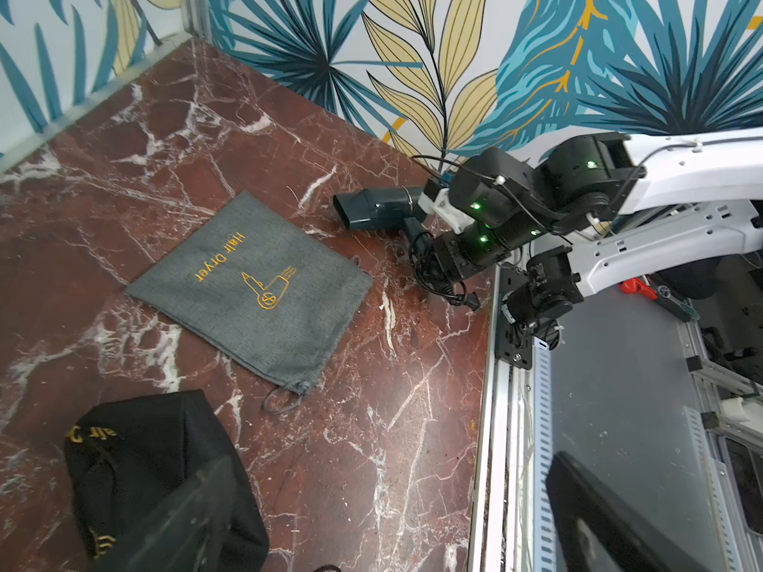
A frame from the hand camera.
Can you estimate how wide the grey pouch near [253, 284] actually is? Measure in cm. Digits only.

24.7

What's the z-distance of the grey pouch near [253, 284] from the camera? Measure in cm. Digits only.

45.1

